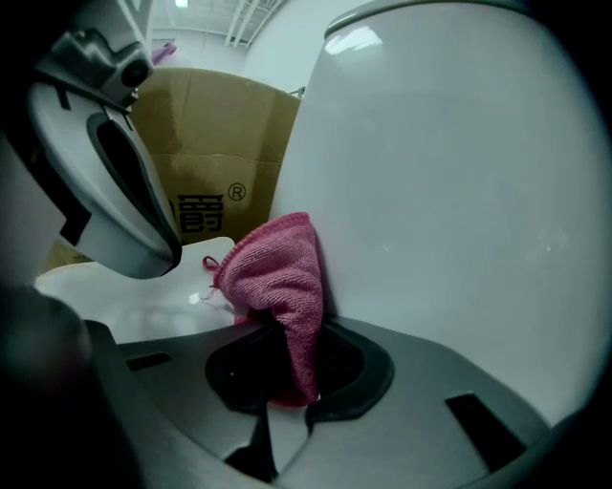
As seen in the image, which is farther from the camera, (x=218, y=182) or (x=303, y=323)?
(x=218, y=182)

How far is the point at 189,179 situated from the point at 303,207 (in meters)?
0.217

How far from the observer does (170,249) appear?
0.198 feet

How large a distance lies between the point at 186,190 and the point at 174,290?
0.173 metres

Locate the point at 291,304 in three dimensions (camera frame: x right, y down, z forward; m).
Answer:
(-0.009, 0.039, 0.085)

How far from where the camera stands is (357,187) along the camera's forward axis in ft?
0.256

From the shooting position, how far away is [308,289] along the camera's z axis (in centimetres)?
9.4

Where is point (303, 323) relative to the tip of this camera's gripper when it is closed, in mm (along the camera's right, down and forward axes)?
(6, -3, -25)

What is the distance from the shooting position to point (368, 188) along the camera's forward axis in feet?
0.237

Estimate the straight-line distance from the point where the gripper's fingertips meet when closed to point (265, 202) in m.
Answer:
0.242

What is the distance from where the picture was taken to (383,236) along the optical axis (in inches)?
2.69

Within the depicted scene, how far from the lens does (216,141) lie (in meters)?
0.180

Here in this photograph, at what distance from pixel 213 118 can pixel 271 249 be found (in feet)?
0.757

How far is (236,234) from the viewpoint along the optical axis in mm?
300

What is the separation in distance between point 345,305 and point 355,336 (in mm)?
26

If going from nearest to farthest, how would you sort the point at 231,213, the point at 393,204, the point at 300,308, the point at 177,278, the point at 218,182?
the point at 393,204 < the point at 300,308 < the point at 177,278 < the point at 218,182 < the point at 231,213

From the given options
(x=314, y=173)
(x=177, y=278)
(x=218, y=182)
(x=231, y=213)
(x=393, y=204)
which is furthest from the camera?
(x=231, y=213)

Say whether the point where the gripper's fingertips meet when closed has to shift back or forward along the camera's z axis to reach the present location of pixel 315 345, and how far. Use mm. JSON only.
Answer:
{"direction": "back", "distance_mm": 25}

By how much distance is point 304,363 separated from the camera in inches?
3.03

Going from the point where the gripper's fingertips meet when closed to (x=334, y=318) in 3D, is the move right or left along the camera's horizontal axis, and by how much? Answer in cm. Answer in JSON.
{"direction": "right", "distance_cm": 2.8}

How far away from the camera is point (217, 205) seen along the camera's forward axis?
0.244m

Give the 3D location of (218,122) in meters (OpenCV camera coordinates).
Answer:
(-0.132, -0.182, 0.163)

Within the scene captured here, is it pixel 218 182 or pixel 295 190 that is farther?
pixel 218 182

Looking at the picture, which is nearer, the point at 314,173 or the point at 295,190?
the point at 314,173

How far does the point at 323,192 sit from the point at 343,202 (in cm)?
2.1

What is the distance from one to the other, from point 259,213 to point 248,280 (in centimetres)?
23.3

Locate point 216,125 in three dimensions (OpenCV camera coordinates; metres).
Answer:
(-0.135, -0.178, 0.164)
